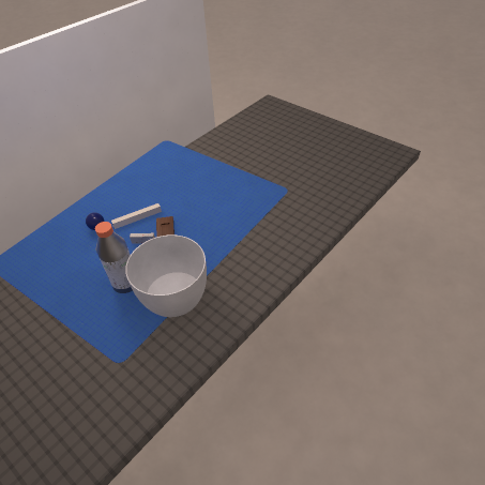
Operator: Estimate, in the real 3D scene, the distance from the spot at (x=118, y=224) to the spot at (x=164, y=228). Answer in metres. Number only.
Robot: 0.11
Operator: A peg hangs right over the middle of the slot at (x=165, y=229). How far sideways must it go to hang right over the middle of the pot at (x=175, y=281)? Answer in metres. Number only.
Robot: 0.19
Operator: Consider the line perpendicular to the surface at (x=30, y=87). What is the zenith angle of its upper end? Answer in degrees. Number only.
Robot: 90
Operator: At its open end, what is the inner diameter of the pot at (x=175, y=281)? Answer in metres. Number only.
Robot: 0.15
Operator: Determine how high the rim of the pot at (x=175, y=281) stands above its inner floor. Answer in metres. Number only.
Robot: 0.10
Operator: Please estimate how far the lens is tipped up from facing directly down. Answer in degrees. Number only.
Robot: 44
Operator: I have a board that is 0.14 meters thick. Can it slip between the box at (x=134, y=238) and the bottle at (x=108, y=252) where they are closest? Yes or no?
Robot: no
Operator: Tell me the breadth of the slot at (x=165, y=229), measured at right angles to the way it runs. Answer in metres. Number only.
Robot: 0.02
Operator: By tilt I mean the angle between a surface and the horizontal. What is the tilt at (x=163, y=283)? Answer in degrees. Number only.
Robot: 1
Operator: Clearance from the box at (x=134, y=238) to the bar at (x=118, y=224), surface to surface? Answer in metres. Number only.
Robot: 0.06
